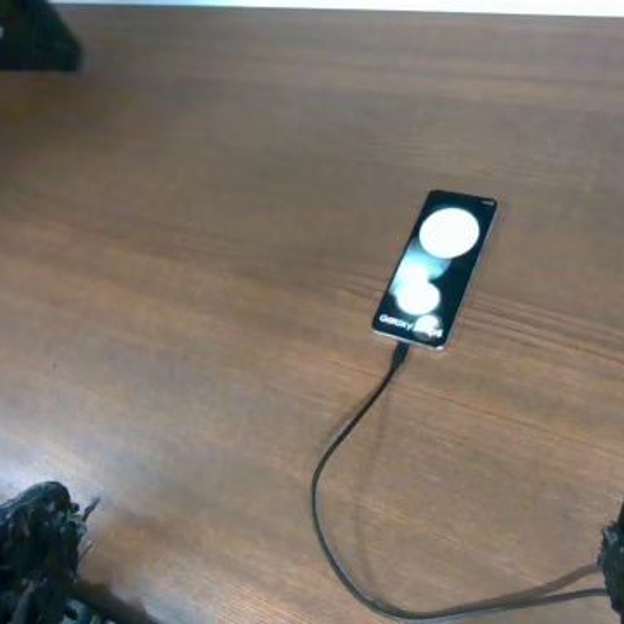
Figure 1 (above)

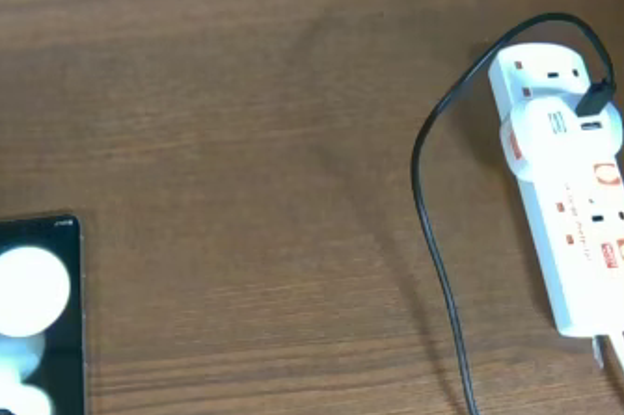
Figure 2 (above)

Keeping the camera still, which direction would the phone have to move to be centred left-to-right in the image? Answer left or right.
right
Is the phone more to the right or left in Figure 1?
right
